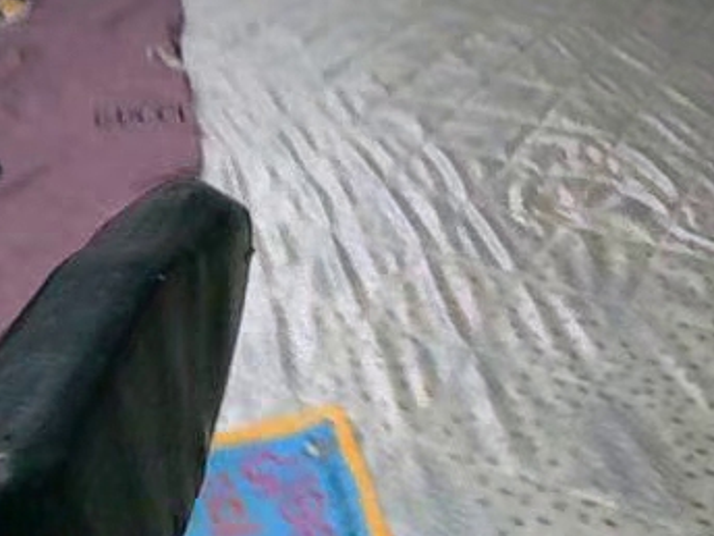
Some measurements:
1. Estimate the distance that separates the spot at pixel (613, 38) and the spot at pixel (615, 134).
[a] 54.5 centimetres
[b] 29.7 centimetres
b
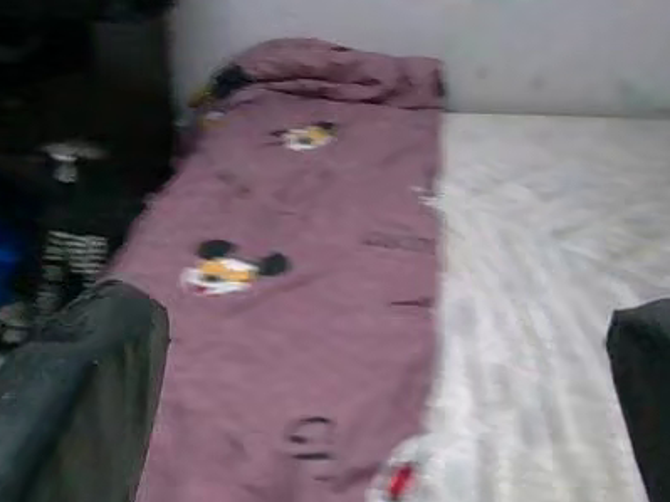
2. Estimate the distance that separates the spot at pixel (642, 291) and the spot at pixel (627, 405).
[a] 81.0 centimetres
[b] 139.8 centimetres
a
